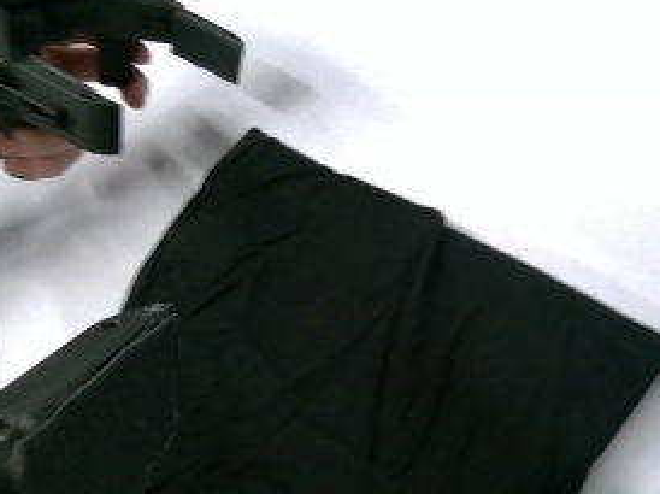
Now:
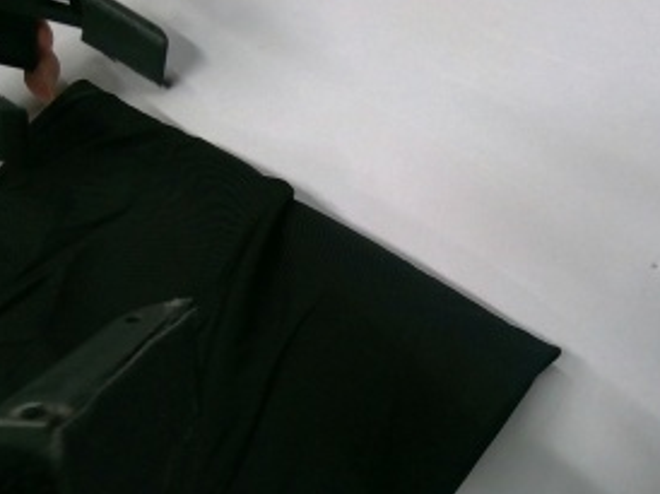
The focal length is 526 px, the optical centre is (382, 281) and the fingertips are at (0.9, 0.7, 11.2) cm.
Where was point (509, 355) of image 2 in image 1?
[639, 349]
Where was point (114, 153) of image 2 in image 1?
[282, 185]
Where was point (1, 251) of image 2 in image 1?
[197, 261]
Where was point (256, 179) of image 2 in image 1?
[409, 209]
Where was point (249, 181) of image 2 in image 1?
[402, 210]
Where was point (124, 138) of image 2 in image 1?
[289, 174]
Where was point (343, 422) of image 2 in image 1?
[505, 398]
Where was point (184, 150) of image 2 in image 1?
[340, 185]
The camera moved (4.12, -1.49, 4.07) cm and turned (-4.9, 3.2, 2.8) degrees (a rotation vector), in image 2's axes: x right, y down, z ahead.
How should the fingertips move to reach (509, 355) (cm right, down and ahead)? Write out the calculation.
In image 1: (639, 349)
Lens distortion: small
Corrected for the turn = (639, 349) rotated by (4.9, -3.2, -2.8) degrees = (604, 291)
Shift in x = 604 - 509 = 95 px
Pixels from centre = 604 - 382 = 222 px
Depth = (focal length * move right - pixels from centre * move ahead) / shift = (526 * 4.12 - 222 * 4.07) / 95 = (2167.12 - 903.54) / 95 = 1263.58 / 95 = 13.3 cm
Right of the camera = (x - centre x) * depth / focal length = (509 - 382) * 13.3 / 526 = 3.2 cm
Down from the camera = (y - centre y) * depth / focal length = (355 - 281) * 13.3 / 526 = 1.9 cm
Offset = (right, down, depth) - fingertips = (3.2, 1.9, 13.3) - (0.9, 0.7, 11.2) = (2.3, 1.2, 2.1) cm
Between the fingers? no
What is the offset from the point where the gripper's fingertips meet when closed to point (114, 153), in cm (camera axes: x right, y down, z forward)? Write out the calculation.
In image 1: (282, 185)
Lens distortion: small
Corrected for the turn = (282, 185) rotated by (4.9, -3.2, -2.8) degrees = (243, 142)
Shift in x = 243 - 114 = 129 px
Pixels from centre = 243 - 382 = -139 px
Depth = (focal length * move right - pixels from centre * move ahead) / shift = (526 * 4.12 - (-139) * 4.07) / 129 = (2167.12 - (-565.73)) / 129 = 2732.85 / 129 = 21.2 cm
Right of the camera = (x - centre x) * depth / focal length = (114 - 382) * 21.2 / 526 = -10.8 cm
Down from the camera = (y - centre y) * depth / focal length = (153 - 281) * 21.2 / 526 = -5.2 cm
Offset = (right, down, depth) - fingertips = (-10.8, -5.2, 21.2) - (0.9, 0.7, 11.2) = (-11.7, -5.9, 10.0) cm
Between the fingers? no
